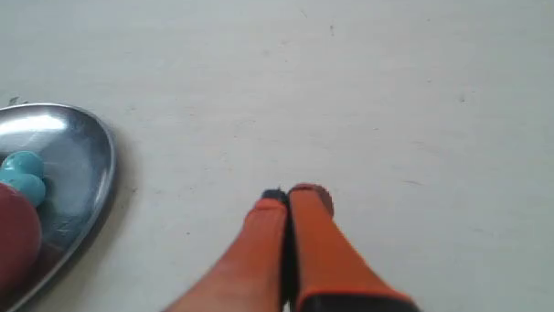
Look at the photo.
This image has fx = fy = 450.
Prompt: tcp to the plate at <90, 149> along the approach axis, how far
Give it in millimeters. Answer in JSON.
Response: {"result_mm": 264}

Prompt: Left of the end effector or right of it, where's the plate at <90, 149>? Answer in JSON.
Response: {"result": "left"}

